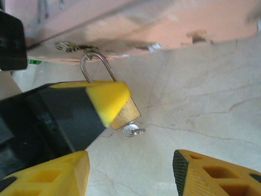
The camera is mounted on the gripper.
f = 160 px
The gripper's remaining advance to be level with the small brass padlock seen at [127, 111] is 2.3 inches.
